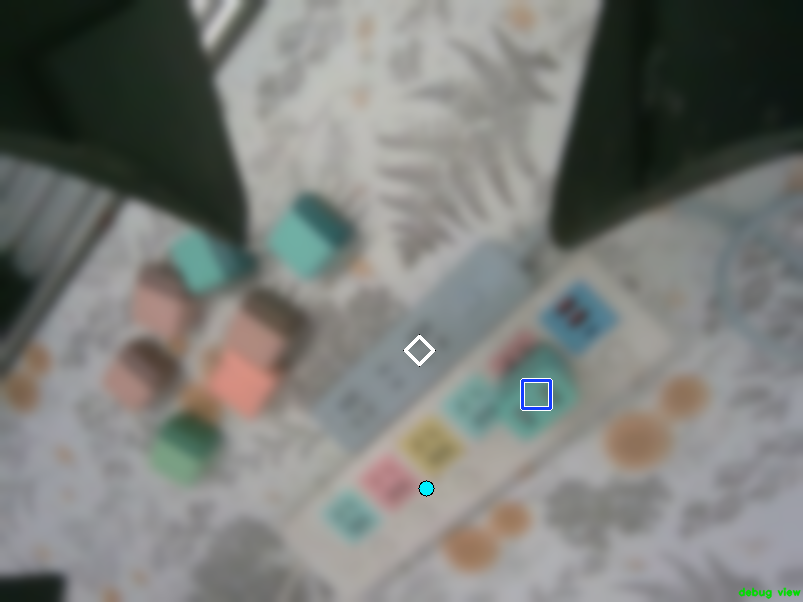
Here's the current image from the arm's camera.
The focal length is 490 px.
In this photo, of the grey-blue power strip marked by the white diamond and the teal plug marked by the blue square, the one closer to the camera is the teal plug.
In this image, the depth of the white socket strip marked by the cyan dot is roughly 13.1 inches.
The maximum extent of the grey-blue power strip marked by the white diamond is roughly 6.8 inches.
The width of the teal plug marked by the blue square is 1.9 inches.
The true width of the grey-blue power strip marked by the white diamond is 1.7 inches.
